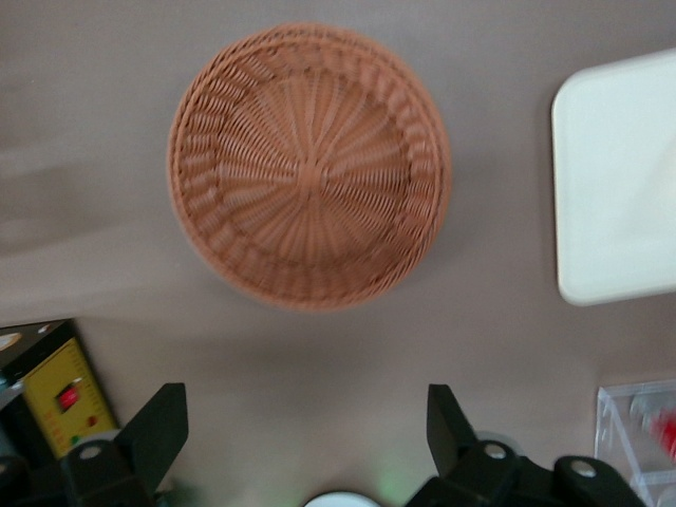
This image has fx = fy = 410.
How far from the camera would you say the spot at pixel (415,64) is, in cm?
It's about 42.9 cm away.
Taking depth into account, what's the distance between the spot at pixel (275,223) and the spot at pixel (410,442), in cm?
Just about 38.7 cm.
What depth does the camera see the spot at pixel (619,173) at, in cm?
It's 45.7 cm away.
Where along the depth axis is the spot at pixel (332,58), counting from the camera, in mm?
400 mm.
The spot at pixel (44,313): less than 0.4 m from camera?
Nope
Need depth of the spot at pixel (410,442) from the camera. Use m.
Roughly 0.613 m from the viewpoint.
